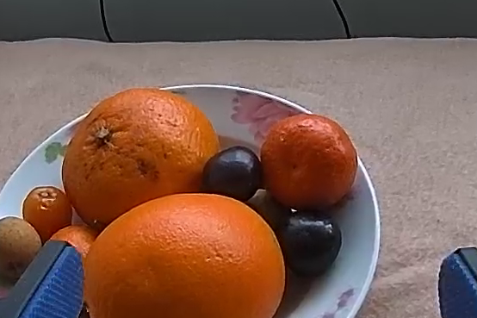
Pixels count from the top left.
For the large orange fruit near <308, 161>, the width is 3.9 centimeters.
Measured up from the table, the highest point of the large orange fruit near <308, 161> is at 5.9 centimeters.
